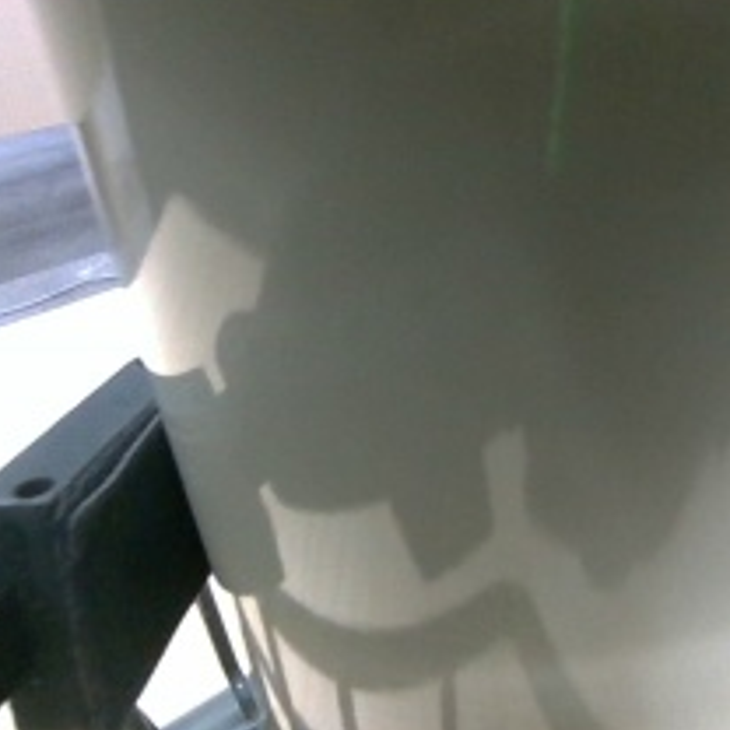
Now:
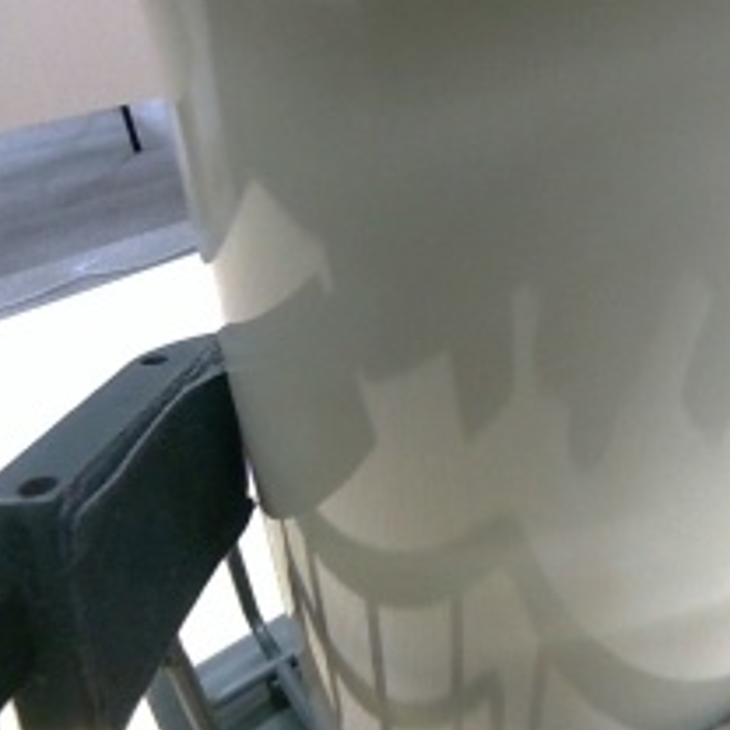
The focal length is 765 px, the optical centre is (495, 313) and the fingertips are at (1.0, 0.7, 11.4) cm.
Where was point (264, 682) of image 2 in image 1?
out of view
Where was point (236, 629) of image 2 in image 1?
[213, 684]
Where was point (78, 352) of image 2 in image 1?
[81, 354]
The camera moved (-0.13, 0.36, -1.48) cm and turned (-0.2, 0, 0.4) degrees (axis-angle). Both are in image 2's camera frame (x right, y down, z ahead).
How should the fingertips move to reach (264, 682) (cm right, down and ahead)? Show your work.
Match in image 1: out of view, so can't triangulate
Depth by eye: about 16.8 cm
Right of the camera = (x - centre x) * depth / focal length = (264 - 495) * 16.8 / 765 = -5.1 cm
Down from the camera = (y - centre y) * depth / focal length = (682 - 313) * 16.8 / 765 = 8.1 cm
From the fingertips = (right, down, depth) - fingertips = (-5.1, 8.1, 16.8) - (1.0, 0.7, 11.4) = (-6.1, 7.4, 5.4) cm
If I closed now, would that point be between the fingertips? no
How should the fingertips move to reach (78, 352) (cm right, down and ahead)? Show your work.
Match in image 1: (81, 354)
Lens distortion: small
Corrected for the turn = (81, 354) rotated by (0.2, 0, -0.4) degrees = (81, 354)
Shift in x = 81 - 78 = 3 px, too small to triangulate
Depth by eye: about 30.6 cm
Right of the camera = (x - centre x) * depth / focal length = (78 - 495) * 30.6 / 765 = -16.7 cm
Down from the camera = (y - centre y) * depth / focal length = (352 - 313) * 30.6 / 765 = 1.6 cm
From the fingertips = (right, down, depth) - fingertips = (-16.7, 1.6, 30.6) - (1.0, 0.7, 11.4) = (-17.7, 0.9, 19.2) cm
If I closed now, would that point be between the fingertips? no
